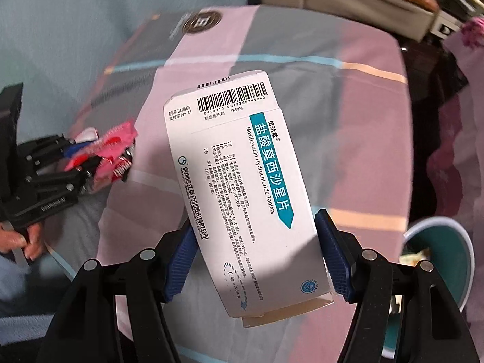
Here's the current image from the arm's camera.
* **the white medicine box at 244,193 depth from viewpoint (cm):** 10.0
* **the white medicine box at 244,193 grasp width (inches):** 2.3
